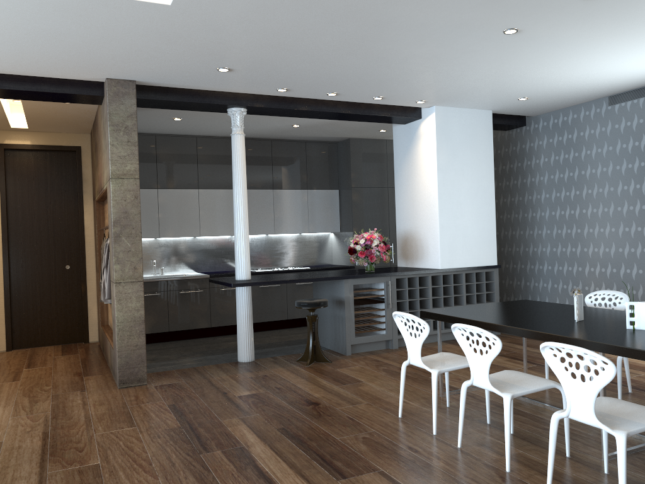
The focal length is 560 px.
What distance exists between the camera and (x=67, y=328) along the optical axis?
795 cm

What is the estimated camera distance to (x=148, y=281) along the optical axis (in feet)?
25.3

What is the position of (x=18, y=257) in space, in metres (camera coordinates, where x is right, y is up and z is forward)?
(-4.19, -0.21, 7.70)

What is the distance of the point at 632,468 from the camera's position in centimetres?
321

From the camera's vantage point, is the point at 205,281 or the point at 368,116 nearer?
the point at 368,116

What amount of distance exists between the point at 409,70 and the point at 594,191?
3.21 meters

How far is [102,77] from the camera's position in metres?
5.34

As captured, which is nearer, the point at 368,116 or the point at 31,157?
the point at 368,116

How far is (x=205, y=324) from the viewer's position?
26.4 ft

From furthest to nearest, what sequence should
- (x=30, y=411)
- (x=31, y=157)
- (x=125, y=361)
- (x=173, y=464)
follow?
(x=31, y=157) > (x=125, y=361) > (x=30, y=411) > (x=173, y=464)

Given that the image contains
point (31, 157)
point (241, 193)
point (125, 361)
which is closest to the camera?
point (125, 361)

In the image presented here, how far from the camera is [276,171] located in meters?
8.97

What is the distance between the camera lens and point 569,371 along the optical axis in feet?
9.18

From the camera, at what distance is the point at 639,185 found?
6538mm

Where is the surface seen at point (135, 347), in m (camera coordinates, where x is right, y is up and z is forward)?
(-1.83, -1.03, 5.46)

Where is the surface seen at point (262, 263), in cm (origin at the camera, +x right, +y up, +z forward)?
(-99, -35, 925)

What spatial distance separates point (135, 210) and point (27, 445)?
2.34 meters

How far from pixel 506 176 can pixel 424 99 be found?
2448mm

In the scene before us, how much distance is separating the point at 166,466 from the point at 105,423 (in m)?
1.14

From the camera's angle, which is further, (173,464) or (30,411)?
(30,411)

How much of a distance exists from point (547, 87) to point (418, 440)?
4437 millimetres

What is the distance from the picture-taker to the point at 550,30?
14.8ft

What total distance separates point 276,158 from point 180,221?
6.03 ft
